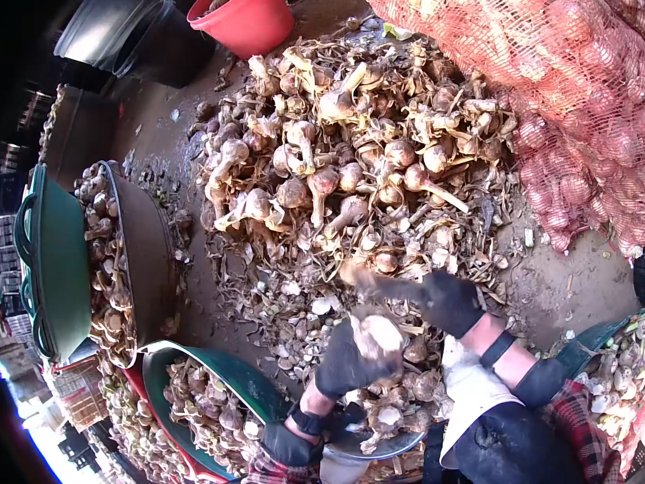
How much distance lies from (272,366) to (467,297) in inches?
20.80

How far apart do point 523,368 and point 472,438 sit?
0.132 metres

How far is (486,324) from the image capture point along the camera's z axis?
0.912 ft

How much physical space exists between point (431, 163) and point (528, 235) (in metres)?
0.260

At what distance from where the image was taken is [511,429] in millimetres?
128

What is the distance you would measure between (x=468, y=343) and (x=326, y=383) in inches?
8.00

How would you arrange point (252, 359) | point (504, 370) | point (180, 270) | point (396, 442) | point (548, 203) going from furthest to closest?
point (180, 270)
point (252, 359)
point (396, 442)
point (548, 203)
point (504, 370)

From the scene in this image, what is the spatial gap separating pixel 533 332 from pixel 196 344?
0.894m

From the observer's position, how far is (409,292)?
32.0 centimetres

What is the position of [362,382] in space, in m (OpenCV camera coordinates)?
(0.036, 0.145, 0.224)

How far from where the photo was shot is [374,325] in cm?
25.6

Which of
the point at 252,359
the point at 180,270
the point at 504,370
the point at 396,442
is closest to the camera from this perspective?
the point at 504,370

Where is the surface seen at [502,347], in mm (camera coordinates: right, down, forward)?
(240, 145, 248)

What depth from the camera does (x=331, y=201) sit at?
1.633ft

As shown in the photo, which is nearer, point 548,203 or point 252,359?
point 548,203

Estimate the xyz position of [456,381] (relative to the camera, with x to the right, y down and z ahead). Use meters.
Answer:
(0.210, 0.230, 0.314)

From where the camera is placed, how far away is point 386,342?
23.8 centimetres

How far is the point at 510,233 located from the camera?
0.404 meters

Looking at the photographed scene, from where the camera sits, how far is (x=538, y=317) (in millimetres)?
367

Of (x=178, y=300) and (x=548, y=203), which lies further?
(x=178, y=300)

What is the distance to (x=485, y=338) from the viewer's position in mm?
266

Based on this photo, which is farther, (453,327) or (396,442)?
(396,442)

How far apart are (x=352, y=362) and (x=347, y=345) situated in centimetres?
2.1
